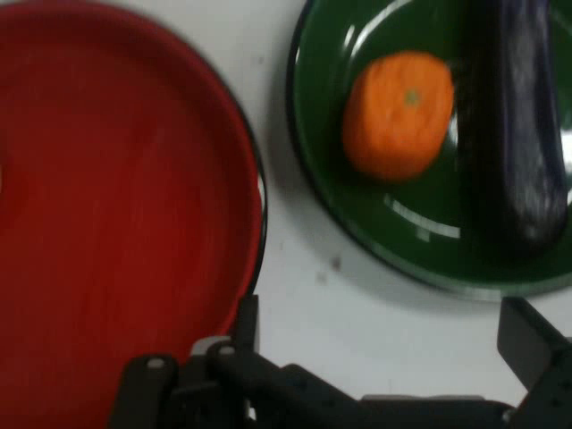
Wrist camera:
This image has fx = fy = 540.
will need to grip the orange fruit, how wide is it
2.1 inches
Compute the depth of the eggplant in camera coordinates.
11.3 inches
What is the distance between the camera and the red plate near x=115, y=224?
12.4 inches
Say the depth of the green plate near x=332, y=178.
12.1 inches
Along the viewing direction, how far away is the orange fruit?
10.8 inches
